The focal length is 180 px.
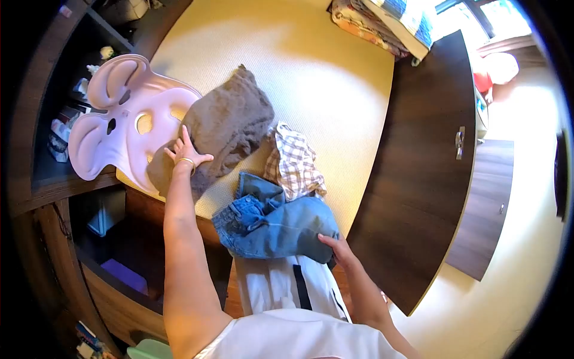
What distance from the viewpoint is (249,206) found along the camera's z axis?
569mm

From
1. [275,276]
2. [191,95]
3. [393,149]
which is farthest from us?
[393,149]

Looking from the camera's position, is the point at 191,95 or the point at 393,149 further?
the point at 393,149

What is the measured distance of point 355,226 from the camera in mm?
710

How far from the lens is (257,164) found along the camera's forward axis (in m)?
0.624

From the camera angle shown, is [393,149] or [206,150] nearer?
[206,150]

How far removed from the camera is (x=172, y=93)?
0.514 m

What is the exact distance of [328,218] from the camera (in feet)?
1.648

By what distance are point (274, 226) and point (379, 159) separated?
0.506m

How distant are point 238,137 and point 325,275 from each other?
660mm

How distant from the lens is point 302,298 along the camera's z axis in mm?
464

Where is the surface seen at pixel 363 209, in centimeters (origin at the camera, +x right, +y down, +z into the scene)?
(31.0, 14.0, 70.1)

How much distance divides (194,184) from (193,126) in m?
0.191

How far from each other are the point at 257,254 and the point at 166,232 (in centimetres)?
32.2

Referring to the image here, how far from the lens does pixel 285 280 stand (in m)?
0.569

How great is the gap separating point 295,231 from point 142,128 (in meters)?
0.662

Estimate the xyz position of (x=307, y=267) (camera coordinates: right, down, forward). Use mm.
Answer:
(82, 376, 691)

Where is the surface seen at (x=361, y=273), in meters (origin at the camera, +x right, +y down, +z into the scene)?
(0.191, 0.253, 0.402)

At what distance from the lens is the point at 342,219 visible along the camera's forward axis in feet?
2.295

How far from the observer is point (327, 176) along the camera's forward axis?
66.8cm

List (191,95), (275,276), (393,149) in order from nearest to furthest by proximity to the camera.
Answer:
(191,95), (275,276), (393,149)

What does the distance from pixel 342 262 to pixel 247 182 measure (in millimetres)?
379
